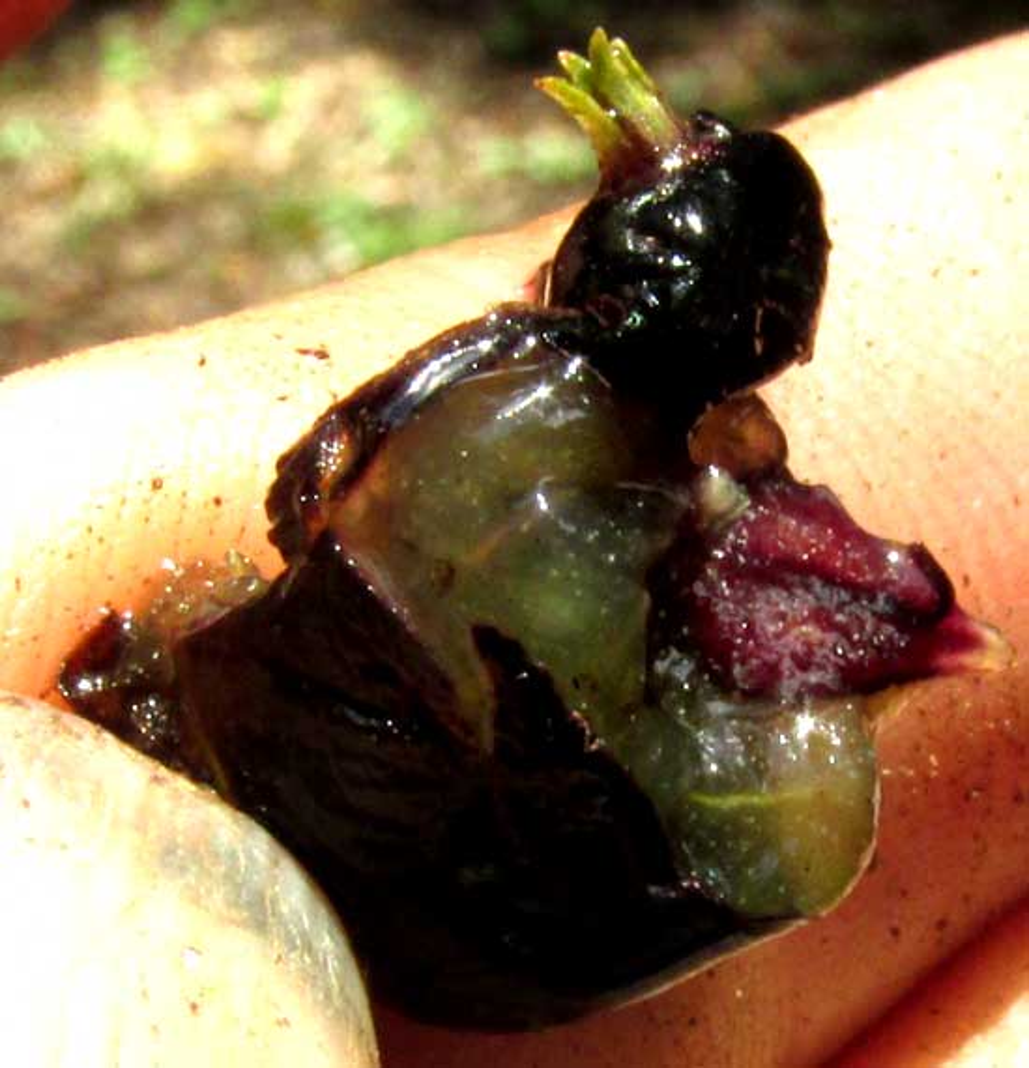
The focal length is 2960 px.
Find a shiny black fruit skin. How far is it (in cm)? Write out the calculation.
Location: (446, 810)
Endpoints: (216, 625), (659, 984)
Span in the image = sqrt((659 - 216)**2 + (984 - 625)**2) = 570 px
Actual span ~ 1.2 cm
Distance = focal length * actual span / span in the image = 2960 * 1.2 / 570 = 6.2 cm
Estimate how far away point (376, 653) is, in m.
0.064
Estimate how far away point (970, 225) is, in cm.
8.6
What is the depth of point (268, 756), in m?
0.066
